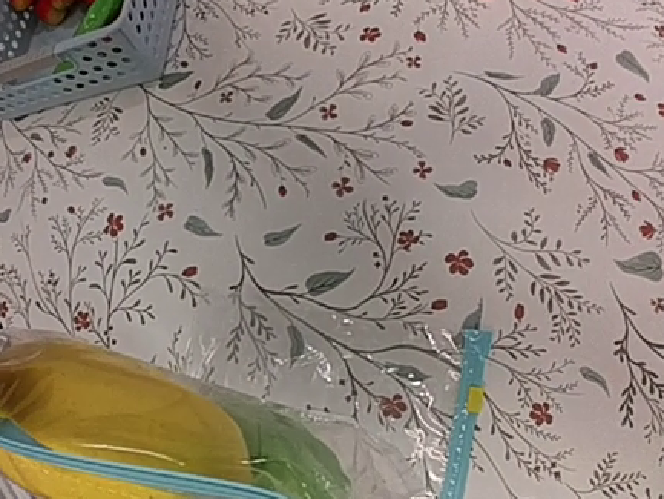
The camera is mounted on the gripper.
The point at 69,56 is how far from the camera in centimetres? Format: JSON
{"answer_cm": 36.3}

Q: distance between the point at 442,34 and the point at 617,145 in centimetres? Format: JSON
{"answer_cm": 15.6}

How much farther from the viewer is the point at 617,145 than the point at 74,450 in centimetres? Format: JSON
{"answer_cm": 20.5}

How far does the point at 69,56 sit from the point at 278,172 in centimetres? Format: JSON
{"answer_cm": 19.9}

